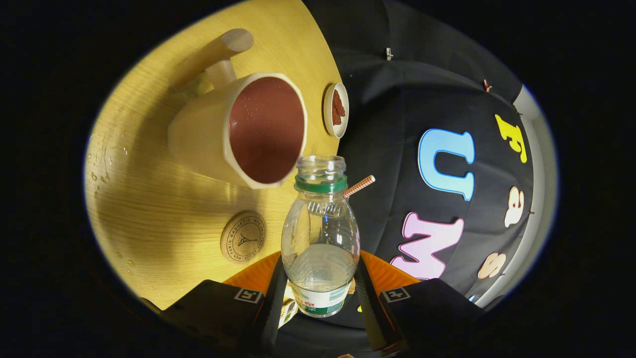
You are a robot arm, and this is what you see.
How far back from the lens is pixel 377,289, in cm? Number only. 7.4
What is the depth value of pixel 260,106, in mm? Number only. 102
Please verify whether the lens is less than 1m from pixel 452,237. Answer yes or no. yes
